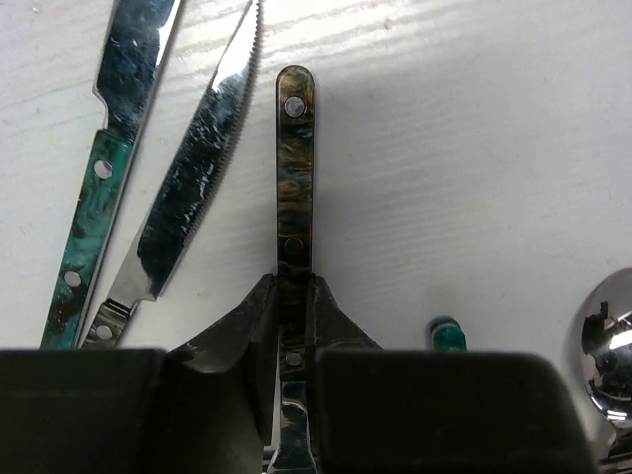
Q: In this picture, how far from the camera is pixel (553, 63)?
A: 121 mm
Q: In this picture, how far from the camera is pixel (620, 438)?
A: 163 mm
Q: In this picture, how far from the camera is pixel (324, 102)?
A: 127 mm
Q: In this picture, how far from the camera is pixel (598, 296)?
A: 149 mm
Q: In this picture, how far from the camera is pixel (514, 273)?
A: 147 mm
